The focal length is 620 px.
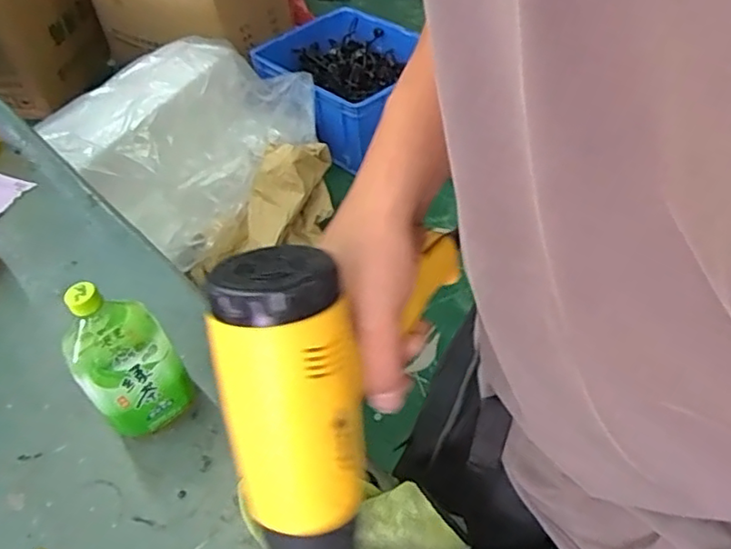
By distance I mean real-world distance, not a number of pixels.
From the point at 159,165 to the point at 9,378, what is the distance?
1.061 meters

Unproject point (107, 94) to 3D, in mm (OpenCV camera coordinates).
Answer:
(-737, -514, 1762)

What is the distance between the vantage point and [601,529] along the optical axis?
1.315 ft

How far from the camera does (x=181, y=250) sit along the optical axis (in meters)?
1.625

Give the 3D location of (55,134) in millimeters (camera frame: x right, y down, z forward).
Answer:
(-845, -381, 1682)

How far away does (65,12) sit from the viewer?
97.48 inches

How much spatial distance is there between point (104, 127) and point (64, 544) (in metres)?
1.336

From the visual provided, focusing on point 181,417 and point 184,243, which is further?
point 184,243

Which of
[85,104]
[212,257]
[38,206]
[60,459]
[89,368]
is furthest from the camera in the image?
[85,104]

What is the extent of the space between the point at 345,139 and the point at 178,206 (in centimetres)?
57.2

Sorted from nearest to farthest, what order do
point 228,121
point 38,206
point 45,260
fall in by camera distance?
1. point 45,260
2. point 38,206
3. point 228,121

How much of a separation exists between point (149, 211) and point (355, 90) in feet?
2.637

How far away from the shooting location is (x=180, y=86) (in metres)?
1.801

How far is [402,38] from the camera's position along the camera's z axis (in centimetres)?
215.5

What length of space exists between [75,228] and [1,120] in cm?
33.3

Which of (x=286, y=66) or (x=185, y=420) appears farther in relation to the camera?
(x=286, y=66)

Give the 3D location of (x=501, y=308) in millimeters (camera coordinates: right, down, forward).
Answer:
(69, 17, 314)

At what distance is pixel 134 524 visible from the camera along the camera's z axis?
64.5 centimetres

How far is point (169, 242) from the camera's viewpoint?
1626 mm

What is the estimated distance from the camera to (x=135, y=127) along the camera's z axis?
171.4 cm

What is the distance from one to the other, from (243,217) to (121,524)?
1.059m

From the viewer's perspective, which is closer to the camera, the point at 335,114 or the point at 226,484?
the point at 226,484

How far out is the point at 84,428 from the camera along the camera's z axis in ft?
2.379
